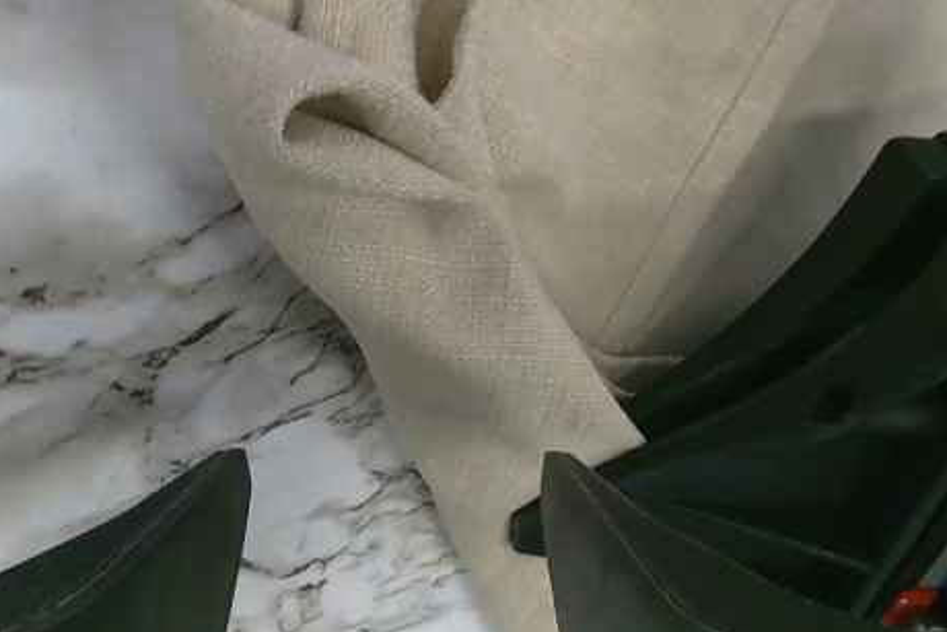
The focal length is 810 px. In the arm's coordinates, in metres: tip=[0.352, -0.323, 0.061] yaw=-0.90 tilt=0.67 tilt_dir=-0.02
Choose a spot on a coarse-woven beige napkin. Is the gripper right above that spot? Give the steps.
Coarse-woven beige napkin: at (538, 112)
Going straight down, the gripper lands at: (318, 394)
Error right in the picture ~ 0.052 m
Error up in the picture ~ 0.061 m
Picture right, in the arm's axes = (cos(yaw), sin(yaw)) = (cos(-0.90), sin(-0.90)) = (0.622, -0.783)
Picture up, in the arm's axes = (-sin(yaw), cos(yaw)) = (0.783, 0.622)
Move = error right * picture right + error up * picture up = 0.052 * (0.622, -0.783) + 0.061 * (0.783, 0.622) = (0.080, -0.003) m
Target = tip + move = (0.352, -0.323) + (0.080, -0.003) = (0.432, -0.326) m
Length of the move = sqrt(0.080**2 + (-0.003)**2) = 0.080 m
Lined up (within 0.02 m)? 0.080 >= 0.02, so no
